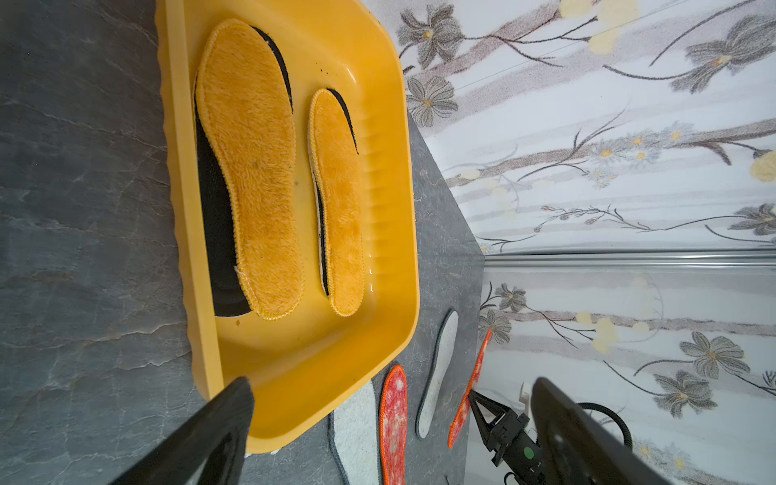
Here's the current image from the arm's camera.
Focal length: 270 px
alignment offset from the tool axis to the fluffy orange-yellow insole at (243, 106):
4.7 inches to the left, 3.1 inches up
left or right from the jaws to the black insole at (230, 302):
left
fingertips to the red mottled insole at (394, 389):
14.0 inches
the fluffy orange-yellow insole at (243, 106) distance along gripper axis:
6.7 inches
remaining stroke from fingertips to the black insole at (230, 302):
4.1 inches
